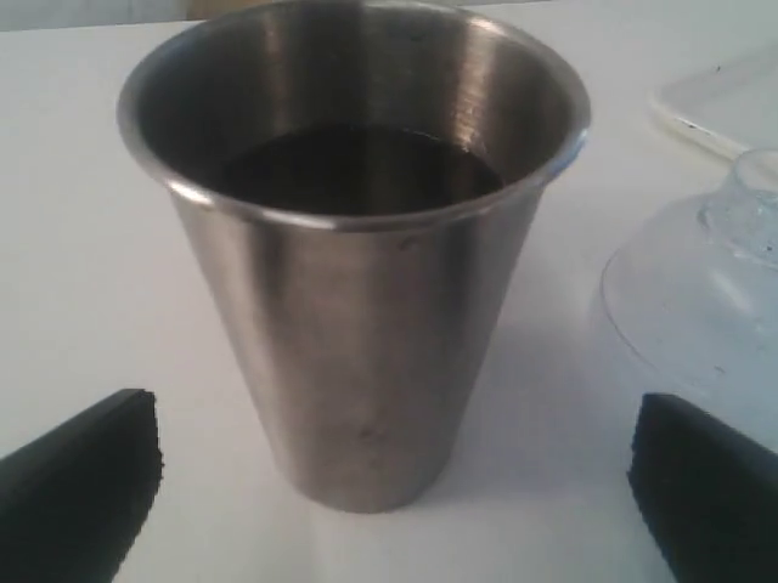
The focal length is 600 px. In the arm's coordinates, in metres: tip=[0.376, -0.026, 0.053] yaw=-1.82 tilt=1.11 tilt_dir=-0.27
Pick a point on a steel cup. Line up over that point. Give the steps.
Steel cup: pixel (365, 303)
Spot straight below the gripper: (380, 543)
Error right in the image ≈ -0.008 m
Error up in the image ≈ 0.005 m
Image right, in the arm's axes = (cos(yaw), sin(yaw)) = (cos(-1.82), sin(-1.82)) = (-0.247, -0.969)
Image up, in the arm's axes = (-sin(yaw), cos(yaw)) = (0.969, -0.247)
Move = error right · image right + error up · image up = -0.008 · (-0.247, -0.969) + 0.005 · (0.969, -0.247) = (0.007, 0.007) m
Goal = tip + move = (0.376, -0.026) + (0.007, 0.007) = (0.383, -0.019) m
Length of the move = √(0.007² + 0.007²) = 0.010 m
Lined up before moving (within 0.02 m)? 0.010 < 0.02, so yes
